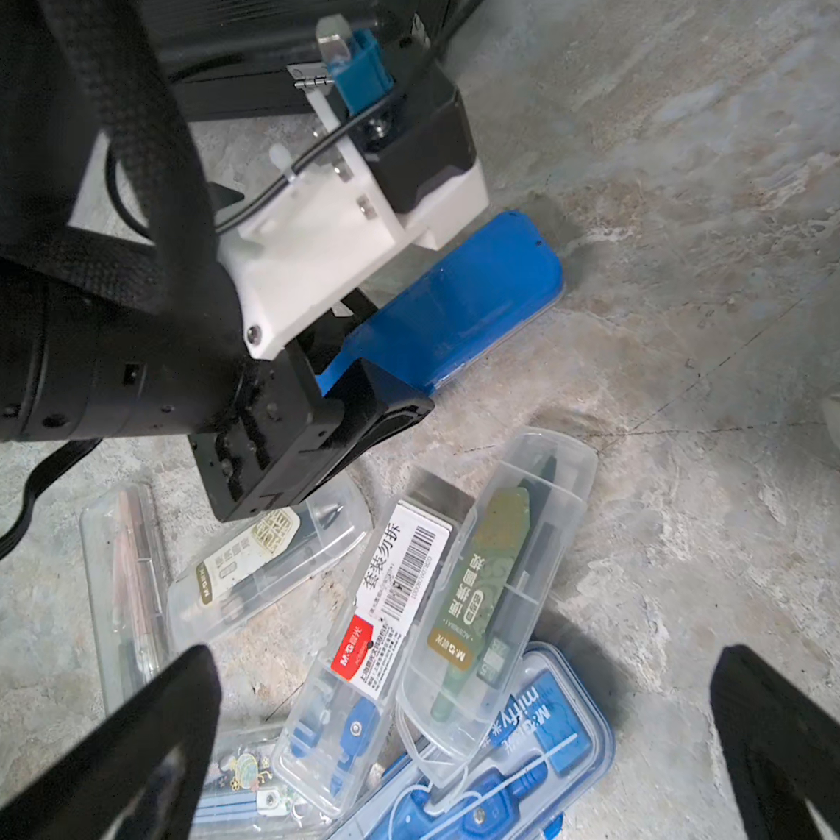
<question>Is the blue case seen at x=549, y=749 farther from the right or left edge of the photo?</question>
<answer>left</answer>
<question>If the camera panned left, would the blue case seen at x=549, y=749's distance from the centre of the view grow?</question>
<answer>yes</answer>
